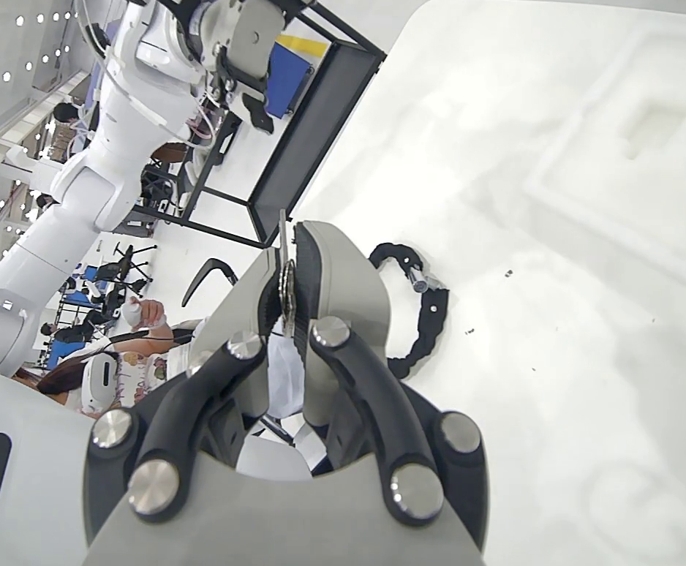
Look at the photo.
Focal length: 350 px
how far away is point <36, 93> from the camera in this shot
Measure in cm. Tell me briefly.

The range from the camera to point <36, 93> is 487.3 cm.

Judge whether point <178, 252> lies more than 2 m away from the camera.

Yes.

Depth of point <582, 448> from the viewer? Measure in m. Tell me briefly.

Relative to the camera, point <582, 448> sits at a depth of 0.348 m.

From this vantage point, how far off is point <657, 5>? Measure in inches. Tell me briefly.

The depth of point <657, 5> is 32.8 in.

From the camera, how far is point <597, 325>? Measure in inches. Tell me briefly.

Point <597, 325> appears at a camera distance of 14.1 in.

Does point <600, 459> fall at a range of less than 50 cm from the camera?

Yes.

